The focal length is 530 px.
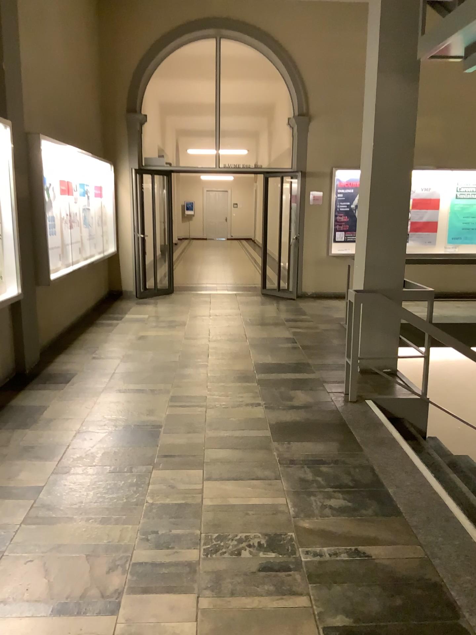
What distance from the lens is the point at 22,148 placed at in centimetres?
451

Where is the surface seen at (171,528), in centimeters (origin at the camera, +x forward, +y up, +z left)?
(257, -106, 32)

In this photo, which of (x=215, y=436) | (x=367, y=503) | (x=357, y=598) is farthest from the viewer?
(x=215, y=436)

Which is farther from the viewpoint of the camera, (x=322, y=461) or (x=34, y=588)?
(x=322, y=461)

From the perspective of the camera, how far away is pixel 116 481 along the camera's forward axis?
2.99 meters

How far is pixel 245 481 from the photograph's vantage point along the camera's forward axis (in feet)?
9.93

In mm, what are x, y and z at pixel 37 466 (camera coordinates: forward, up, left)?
(3143, -927, 1189)

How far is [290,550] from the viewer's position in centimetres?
242

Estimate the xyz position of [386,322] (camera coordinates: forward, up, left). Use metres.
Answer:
(4.31, -0.10, -1.22)

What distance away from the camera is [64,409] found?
402cm

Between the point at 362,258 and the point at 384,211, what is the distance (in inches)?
19.4

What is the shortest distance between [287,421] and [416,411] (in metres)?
1.21

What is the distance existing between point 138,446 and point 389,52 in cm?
339

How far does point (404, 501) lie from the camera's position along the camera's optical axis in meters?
2.84

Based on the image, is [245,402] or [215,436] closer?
[215,436]

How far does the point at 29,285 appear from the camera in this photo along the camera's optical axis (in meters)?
4.63

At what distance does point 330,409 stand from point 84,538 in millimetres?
2191

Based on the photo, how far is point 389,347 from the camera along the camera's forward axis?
14.6 feet

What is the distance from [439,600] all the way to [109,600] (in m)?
1.32

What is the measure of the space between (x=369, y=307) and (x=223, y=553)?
2.42 m

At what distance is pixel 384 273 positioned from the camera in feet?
14.4

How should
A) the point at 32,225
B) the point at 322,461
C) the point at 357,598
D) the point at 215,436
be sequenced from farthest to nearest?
1. the point at 32,225
2. the point at 215,436
3. the point at 322,461
4. the point at 357,598
